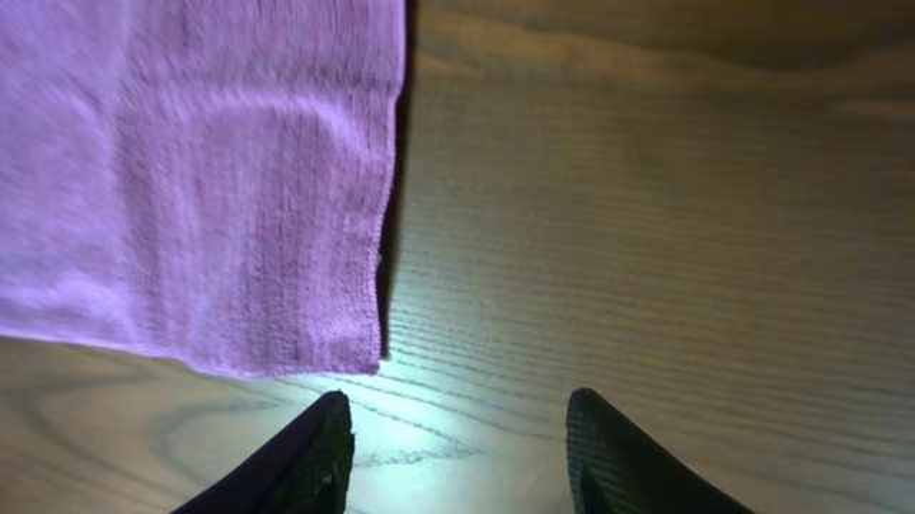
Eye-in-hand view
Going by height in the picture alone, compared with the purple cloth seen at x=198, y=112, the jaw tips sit lower.
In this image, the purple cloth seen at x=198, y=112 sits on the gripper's left.
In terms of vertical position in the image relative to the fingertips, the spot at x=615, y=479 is further down.
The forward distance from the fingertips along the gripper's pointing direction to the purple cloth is 16.8 cm.
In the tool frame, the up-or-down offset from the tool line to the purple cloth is 4.0 cm up.
